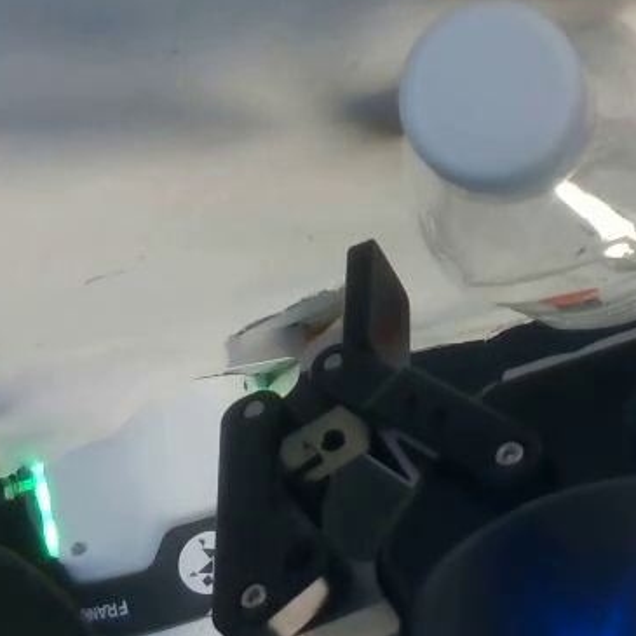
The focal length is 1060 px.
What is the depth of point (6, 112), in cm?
21.8
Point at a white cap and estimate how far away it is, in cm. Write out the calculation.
Location: (493, 101)
Endpoints: (493, 2), (493, 192)
Span in pixels = 192 − 2 = 190 px
Real span ≈ 3.1 cm
Distance from the camera = focal length × real span ÷ span in pixels = 1060 × 3.1 ÷ 190 = 17.3 cm
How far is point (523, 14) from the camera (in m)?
0.17
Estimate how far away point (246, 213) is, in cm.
34.8
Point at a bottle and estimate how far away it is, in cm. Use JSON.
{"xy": [544, 159], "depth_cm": 17.9}
